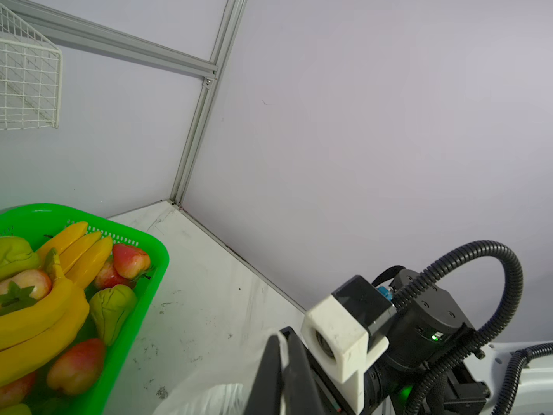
* **viewer distance to the spot at pixel x=277, y=121:** 67.9 cm.
* **the spot at pixel x=350, y=108 observed depth:** 59.5 cm.
* **the spot at pixel x=255, y=25 depth from viewpoint:** 63.9 cm.
